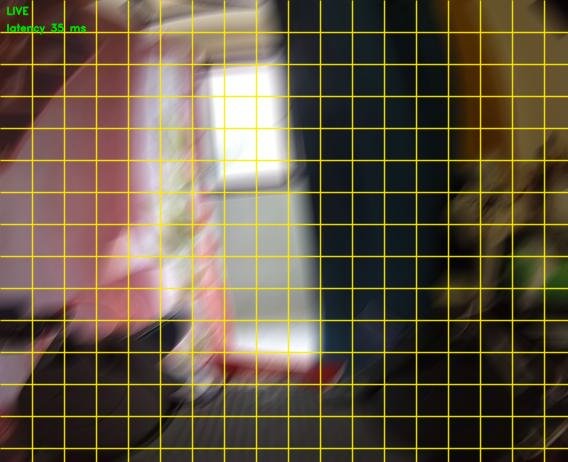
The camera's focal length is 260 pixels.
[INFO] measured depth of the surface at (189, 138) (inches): 39.4
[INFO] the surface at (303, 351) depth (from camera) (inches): 62.2
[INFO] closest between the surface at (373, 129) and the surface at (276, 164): surface at (373, 129)
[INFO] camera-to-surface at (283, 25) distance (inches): 17.5
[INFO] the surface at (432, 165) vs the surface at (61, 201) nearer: surface at (432, 165)
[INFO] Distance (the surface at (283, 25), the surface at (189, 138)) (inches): 26.3
